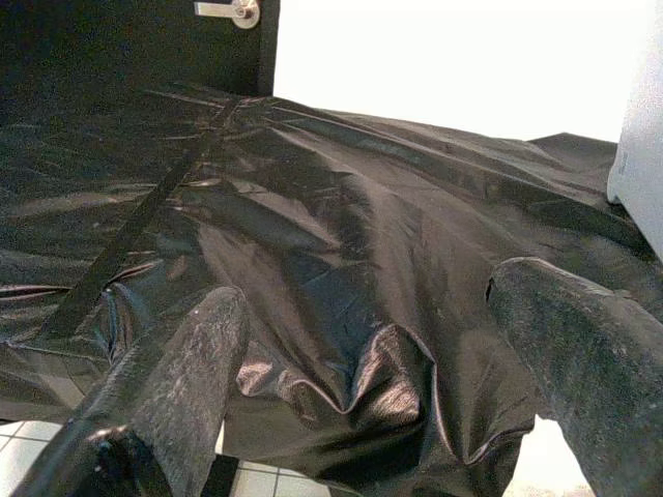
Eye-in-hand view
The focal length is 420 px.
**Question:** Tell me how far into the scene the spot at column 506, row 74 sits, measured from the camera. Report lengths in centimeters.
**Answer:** 78.8

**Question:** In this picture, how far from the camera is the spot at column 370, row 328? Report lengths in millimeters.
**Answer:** 195

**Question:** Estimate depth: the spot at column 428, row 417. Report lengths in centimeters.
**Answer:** 18.3

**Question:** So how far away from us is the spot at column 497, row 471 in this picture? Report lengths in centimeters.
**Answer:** 18.4

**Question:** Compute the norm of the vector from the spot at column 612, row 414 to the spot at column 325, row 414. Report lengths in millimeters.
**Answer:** 141

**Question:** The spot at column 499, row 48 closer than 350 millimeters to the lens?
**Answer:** no

